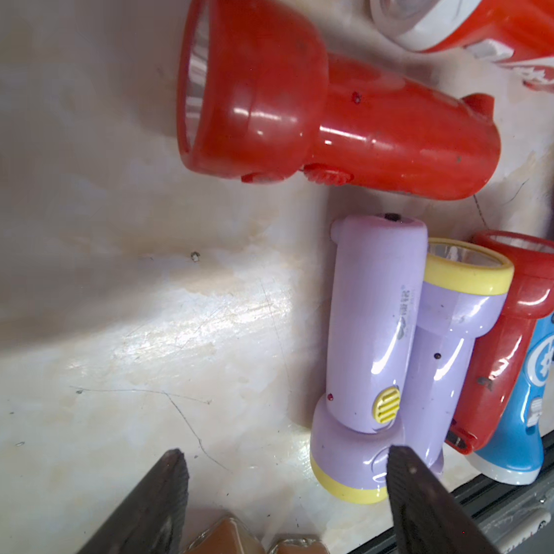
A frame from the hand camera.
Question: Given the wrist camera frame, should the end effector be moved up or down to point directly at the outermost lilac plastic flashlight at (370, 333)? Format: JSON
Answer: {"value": "up"}

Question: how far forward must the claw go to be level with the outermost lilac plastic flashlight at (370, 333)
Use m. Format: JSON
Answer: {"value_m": 0.049}

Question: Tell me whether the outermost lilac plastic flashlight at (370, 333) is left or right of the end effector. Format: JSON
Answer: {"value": "right"}

